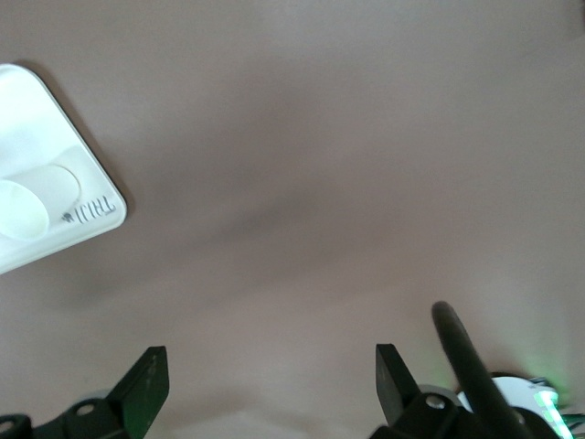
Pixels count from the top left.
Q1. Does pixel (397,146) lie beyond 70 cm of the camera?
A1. no

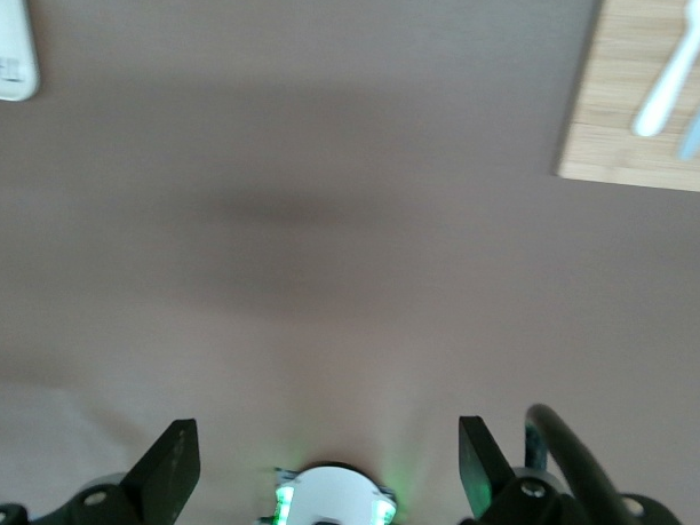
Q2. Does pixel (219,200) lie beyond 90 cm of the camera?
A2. no

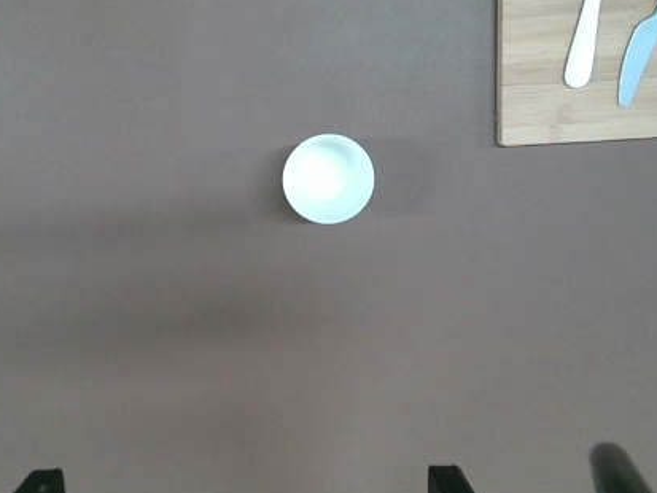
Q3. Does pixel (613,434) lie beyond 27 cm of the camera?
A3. yes

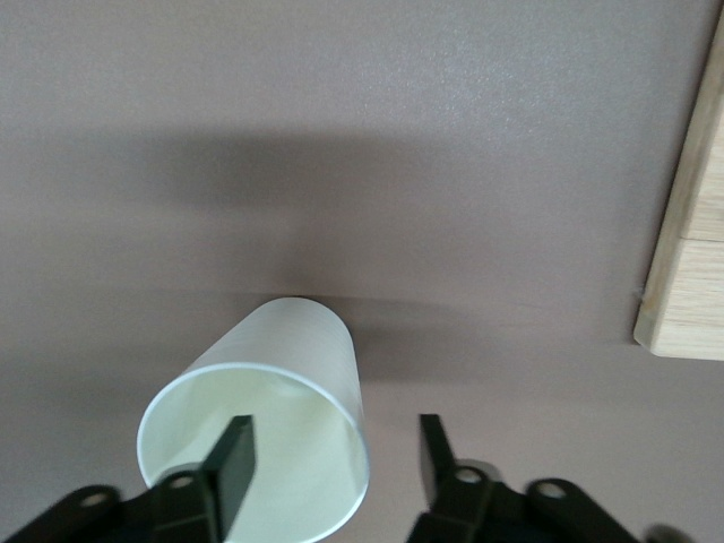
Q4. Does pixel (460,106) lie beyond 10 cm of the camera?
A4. yes

